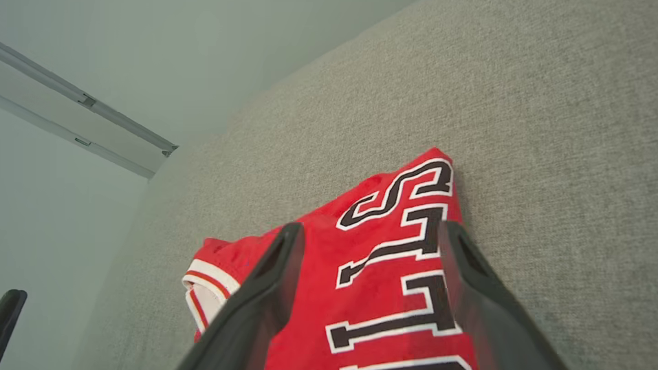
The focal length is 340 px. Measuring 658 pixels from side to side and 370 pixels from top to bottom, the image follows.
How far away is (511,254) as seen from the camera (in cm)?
14.6

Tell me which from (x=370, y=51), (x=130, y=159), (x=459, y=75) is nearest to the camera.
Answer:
(x=459, y=75)

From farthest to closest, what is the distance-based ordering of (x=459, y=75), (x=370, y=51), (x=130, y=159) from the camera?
(x=130, y=159), (x=370, y=51), (x=459, y=75)

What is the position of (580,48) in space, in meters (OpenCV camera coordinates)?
(0.133, -0.073, 0.169)

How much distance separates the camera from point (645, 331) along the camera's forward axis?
0.10 meters

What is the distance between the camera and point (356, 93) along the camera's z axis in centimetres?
28.9

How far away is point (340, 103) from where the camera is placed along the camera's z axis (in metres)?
0.30

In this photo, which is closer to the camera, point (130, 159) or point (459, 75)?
point (459, 75)

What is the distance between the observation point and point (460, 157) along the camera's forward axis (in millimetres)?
187

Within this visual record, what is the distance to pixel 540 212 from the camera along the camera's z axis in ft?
0.48

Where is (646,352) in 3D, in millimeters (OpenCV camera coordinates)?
(110, 58, 102)

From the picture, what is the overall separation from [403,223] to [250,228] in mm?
175

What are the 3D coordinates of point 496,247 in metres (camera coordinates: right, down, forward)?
(0.079, 0.029, 0.152)

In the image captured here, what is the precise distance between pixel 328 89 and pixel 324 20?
41.6 cm

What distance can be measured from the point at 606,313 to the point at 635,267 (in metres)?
0.02

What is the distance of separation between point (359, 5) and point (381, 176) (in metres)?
0.54

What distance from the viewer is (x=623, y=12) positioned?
0.16 metres

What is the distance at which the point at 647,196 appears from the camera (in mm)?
121

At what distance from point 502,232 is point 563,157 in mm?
45

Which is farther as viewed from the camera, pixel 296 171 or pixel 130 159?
pixel 130 159

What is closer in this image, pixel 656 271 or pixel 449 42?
pixel 656 271

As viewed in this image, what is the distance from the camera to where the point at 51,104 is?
901 mm

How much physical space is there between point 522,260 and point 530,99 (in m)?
0.09
